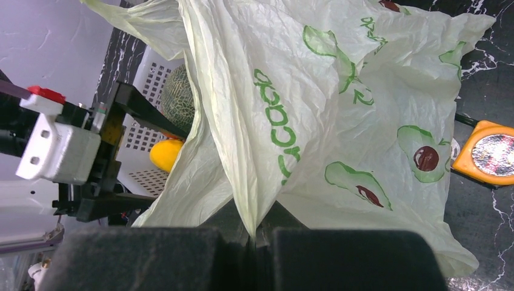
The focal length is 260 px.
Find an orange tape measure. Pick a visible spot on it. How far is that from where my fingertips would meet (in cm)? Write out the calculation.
Where the fingertips would meet: pixel (254, 181), depth ≈ 14.9 cm
Orange tape measure: pixel (484, 160), depth ≈ 25.4 cm
Forward = object depth − fingertip depth = 25.4 − 14.9 = 10.5 cm
Right of the fingertips ≈ 22.4 cm
Down from the fingertips ≈ -0.7 cm
Straight-line distance = √(forward² + right² + down²) = √(10.5² + 22.4² + (-0.7)²) = 24.7 cm
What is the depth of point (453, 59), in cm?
27.0
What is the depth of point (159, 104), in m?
0.496
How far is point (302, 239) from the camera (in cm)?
3.3
